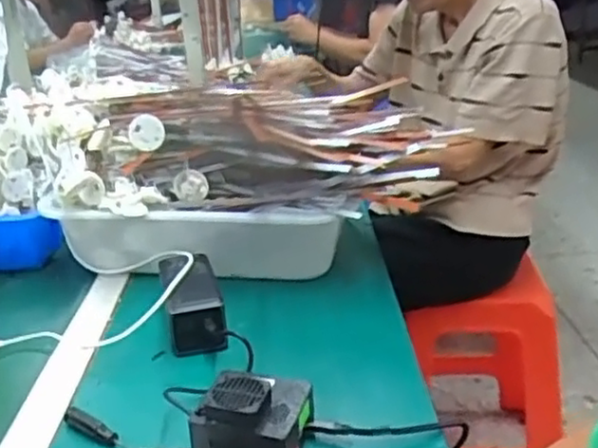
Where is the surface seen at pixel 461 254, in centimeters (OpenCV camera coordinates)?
(27.6, 5.2, 119.3)

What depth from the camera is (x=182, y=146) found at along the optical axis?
2.482 ft

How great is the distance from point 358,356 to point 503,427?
1.075 m

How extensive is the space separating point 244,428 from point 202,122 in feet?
1.247

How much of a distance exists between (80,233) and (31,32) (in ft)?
6.477

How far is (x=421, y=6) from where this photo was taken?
1190 millimetres

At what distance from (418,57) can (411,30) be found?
0.204 feet

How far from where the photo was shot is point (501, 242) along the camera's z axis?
120.5 centimetres

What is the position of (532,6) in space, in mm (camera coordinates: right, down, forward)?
(361, -339, 1089)

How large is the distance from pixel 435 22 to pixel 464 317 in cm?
54.0

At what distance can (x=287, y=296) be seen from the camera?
2.485 feet

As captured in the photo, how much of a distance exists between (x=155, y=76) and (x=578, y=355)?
1407 millimetres

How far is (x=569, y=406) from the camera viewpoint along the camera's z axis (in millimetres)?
1722

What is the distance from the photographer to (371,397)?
0.653 meters

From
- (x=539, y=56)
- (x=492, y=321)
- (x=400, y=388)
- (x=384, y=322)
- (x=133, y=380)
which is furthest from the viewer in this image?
(x=492, y=321)

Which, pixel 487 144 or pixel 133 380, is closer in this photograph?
pixel 133 380

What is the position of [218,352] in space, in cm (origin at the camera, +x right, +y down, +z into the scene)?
(-7.5, 12.0, 63.6)

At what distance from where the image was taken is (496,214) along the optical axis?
3.926 feet

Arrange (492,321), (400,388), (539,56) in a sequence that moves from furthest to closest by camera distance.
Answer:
(492,321) → (539,56) → (400,388)

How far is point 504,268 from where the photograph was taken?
125.0cm

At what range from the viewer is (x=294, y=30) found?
239.7cm

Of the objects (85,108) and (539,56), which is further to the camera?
(539,56)

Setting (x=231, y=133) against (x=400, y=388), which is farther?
(x=231, y=133)
